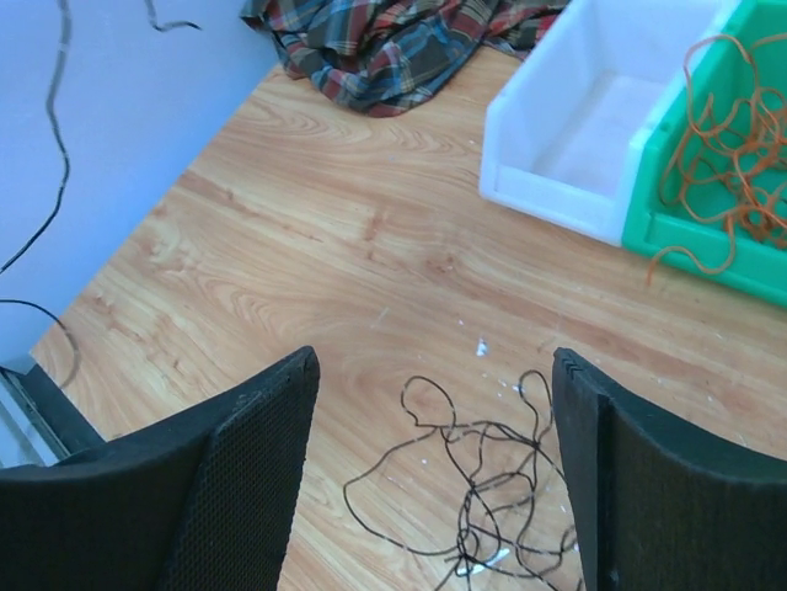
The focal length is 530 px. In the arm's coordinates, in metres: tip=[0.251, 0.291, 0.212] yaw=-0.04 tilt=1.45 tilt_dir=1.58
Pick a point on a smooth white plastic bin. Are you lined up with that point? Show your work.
Smooth white plastic bin: at (583, 101)
Where the gripper would land if lowered vertically: (568, 503)
Error right in the image ≈ 0.051 m
Error up in the image ≈ 0.318 m
Image right, in the arm's axes = (cos(yaw), sin(yaw)) = (cos(-0.04), sin(-0.04)) = (0.999, -0.040)
Image up, in the arm's axes = (-sin(yaw), cos(yaw)) = (0.040, 0.999)
Move = error right × image right + error up × image up = 0.051 × (0.999, -0.040) + 0.318 × (0.040, 0.999) = (0.064, 0.316) m
Target = tip + move = (0.251, 0.291) + (0.064, 0.316) = (0.315, 0.607) m
Distance to move = √(0.064² + 0.316²) = 0.322 m
Lined up (within 0.02 m)? 0.322 ≥ 0.02, so no
